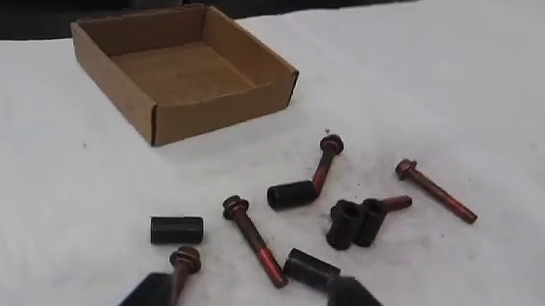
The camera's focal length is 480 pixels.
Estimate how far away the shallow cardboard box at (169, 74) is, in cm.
44.4
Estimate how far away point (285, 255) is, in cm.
32.3
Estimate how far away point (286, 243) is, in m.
0.331
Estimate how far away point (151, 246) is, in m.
0.310
